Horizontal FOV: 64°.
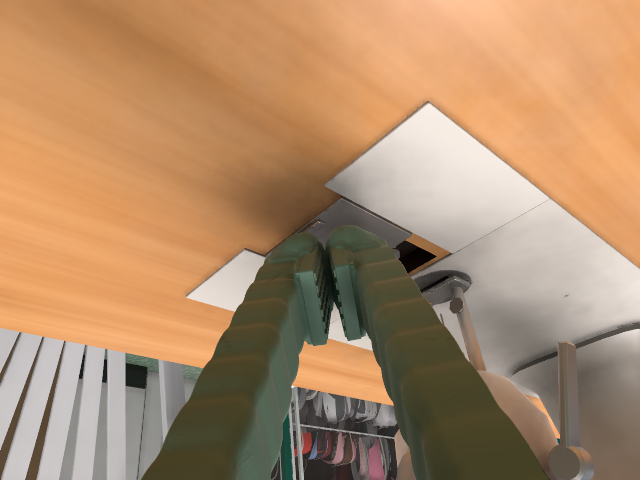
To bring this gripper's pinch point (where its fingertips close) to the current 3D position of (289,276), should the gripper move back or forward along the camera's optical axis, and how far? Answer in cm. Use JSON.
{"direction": "back", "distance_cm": 3.1}

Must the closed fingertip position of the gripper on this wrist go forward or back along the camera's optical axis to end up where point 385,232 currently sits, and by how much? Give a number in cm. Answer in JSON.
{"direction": "forward", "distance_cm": 2.7}

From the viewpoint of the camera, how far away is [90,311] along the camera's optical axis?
0.30m

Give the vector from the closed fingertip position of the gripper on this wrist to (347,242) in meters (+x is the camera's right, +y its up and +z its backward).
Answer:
(0.007, 0.015, 0.016)

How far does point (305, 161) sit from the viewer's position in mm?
215

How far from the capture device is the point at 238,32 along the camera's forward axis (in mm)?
163

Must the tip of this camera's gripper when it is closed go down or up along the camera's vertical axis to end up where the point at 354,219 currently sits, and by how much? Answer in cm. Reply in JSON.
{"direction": "up", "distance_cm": 2.6}

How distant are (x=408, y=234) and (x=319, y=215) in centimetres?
5.1

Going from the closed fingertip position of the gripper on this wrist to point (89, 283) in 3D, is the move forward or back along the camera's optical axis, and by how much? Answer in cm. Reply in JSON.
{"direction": "forward", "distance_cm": 4.2}

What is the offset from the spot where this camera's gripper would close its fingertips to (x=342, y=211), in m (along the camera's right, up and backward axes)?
(0.006, 0.030, -0.009)

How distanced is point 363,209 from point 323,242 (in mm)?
31

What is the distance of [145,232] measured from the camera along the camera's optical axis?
0.24 meters

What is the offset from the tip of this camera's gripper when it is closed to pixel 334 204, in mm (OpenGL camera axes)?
(2, 33, -4)

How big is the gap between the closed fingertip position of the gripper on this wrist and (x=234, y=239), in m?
0.06

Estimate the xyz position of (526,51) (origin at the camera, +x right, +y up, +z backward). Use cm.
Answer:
(7.3, 6.7, -18.0)

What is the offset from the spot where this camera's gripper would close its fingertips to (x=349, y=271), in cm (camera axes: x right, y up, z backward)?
(0.7, 0.4, 3.8)

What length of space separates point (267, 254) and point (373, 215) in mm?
60

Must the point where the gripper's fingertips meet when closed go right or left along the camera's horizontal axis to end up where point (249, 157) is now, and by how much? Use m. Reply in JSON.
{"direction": "left", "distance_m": 0.033}

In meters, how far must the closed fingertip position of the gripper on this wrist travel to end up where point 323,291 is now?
0.02

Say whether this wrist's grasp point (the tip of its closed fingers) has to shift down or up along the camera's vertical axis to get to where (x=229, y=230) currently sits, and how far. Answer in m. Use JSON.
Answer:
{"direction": "up", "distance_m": 0.021}
